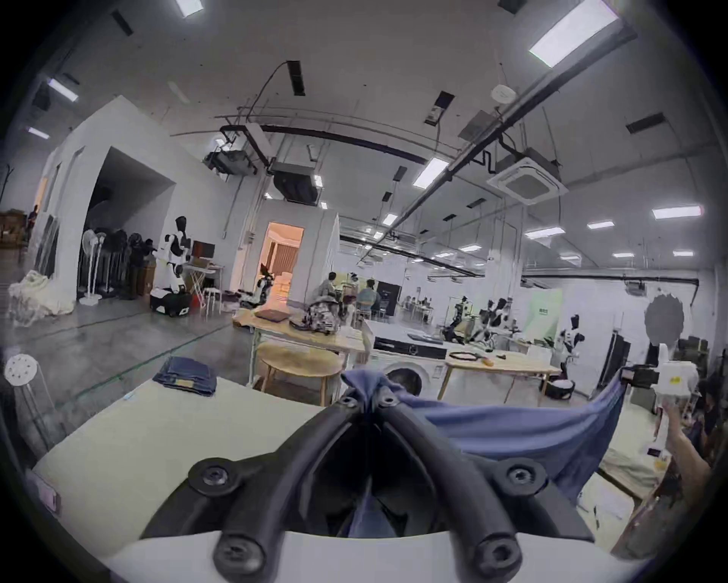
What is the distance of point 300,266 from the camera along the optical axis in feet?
20.146

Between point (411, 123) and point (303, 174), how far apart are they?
9.765 feet

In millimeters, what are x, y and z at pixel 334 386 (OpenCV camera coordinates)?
(-264, 853, 1820)

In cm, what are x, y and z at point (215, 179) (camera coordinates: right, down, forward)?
(-384.2, -289.9, 423.2)

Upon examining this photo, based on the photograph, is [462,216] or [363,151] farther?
[462,216]

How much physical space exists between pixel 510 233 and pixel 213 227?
908.1 cm

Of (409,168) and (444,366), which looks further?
(409,168)

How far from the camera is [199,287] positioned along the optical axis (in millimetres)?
3454

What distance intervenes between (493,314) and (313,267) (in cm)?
493.2

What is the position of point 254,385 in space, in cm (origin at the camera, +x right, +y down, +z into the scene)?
(-100.2, 85.1, 168.9)

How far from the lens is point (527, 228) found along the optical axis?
6.218 meters

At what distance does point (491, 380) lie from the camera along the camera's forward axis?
11.384ft

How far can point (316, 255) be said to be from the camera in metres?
6.216

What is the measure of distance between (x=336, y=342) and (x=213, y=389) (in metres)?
0.916

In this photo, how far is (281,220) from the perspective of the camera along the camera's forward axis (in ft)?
19.615

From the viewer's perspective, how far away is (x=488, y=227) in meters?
7.085

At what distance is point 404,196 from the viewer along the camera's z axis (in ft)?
27.654

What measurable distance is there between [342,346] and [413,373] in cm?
57.5

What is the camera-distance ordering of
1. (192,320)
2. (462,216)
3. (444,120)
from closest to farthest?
(192,320), (444,120), (462,216)

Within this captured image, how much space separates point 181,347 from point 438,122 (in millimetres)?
6374

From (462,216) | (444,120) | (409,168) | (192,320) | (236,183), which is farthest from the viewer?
(462,216)

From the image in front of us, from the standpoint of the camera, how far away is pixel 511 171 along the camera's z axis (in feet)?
7.922

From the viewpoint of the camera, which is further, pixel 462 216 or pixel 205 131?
pixel 462 216
